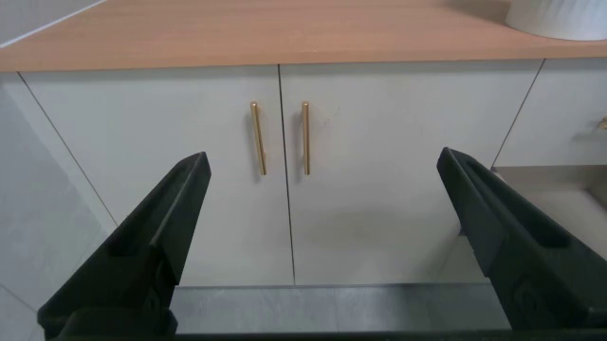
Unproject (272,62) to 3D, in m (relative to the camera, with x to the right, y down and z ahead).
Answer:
(-0.043, -0.162, 0.451)

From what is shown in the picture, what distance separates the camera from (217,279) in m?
0.91

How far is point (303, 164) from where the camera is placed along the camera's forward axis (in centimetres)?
60.9

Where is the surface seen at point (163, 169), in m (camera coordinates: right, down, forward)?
(-0.269, -0.009, 0.600)

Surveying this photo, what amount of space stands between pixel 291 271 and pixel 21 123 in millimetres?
686

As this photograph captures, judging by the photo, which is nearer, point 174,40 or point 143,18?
point 174,40

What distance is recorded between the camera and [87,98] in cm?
49.5

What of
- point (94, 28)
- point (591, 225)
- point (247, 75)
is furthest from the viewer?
point (591, 225)

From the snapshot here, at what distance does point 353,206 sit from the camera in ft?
2.30

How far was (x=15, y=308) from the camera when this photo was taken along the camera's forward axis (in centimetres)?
51.0

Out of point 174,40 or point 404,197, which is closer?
point 174,40

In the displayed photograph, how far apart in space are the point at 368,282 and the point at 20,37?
39.02 inches

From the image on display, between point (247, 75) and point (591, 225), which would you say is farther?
point (591, 225)

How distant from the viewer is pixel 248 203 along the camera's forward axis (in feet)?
2.23

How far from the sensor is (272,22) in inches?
22.71

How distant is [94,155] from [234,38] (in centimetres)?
34.3

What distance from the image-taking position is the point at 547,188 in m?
0.82

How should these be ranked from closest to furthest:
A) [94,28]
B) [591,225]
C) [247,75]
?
1. [247,75]
2. [94,28]
3. [591,225]

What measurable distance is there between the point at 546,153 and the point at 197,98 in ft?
2.21

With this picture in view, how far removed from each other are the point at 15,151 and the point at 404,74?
2.151 feet

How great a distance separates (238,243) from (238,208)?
0.452 feet

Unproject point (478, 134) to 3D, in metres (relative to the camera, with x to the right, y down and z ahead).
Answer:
(0.329, -0.072, 0.574)

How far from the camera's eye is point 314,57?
17.63 inches
